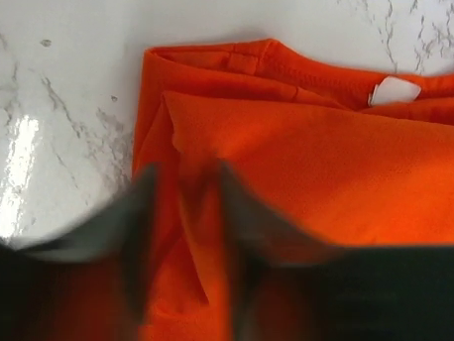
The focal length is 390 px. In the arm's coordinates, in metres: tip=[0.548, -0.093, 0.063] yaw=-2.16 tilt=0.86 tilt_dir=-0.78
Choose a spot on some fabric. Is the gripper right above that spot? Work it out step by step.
Fabric: at (394, 173)
Where the gripper would land: (184, 169)
Gap right in the picture ≈ 0.088 m
Gap up in the picture ≈ -0.005 m
Picture right, in the arm's axes = (cos(yaw), sin(yaw)) = (cos(-2.16), sin(-2.16)) = (-0.556, -0.831)
Picture up, in the arm's axes = (-sin(yaw), cos(yaw)) = (0.831, -0.556)
Move = gap right * picture right + gap up * picture up = 0.088 * (-0.556, -0.831) + (-0.005) * (0.831, -0.556) = (-0.053, -0.070) m
Goal = tip + move = (0.548, -0.093) + (-0.053, -0.070) = (0.495, -0.163) m
Distance to move = sqrt((-0.053)^2 + (-0.070)^2) = 0.088 m
Lined up (within 0.02 m)? 0.088 >= 0.02, so no
